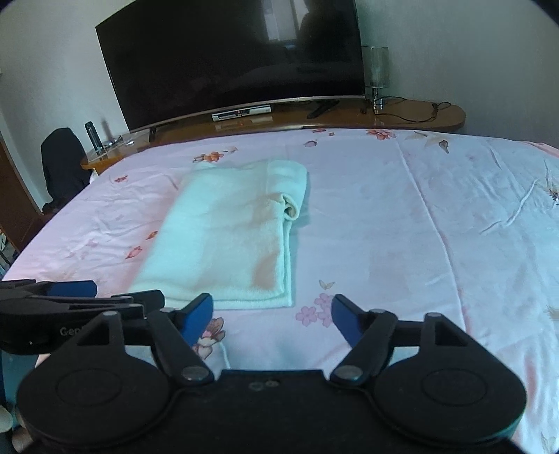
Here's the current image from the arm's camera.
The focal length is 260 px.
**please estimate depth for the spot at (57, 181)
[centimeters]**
159.5 centimeters

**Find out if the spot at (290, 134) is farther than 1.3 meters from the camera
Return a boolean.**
false

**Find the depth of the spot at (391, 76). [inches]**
38.2 inches

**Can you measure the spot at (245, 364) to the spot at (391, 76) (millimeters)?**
1297 millimeters

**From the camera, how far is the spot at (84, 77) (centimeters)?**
120.2 centimeters

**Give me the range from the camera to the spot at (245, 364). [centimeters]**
20.9 centimeters

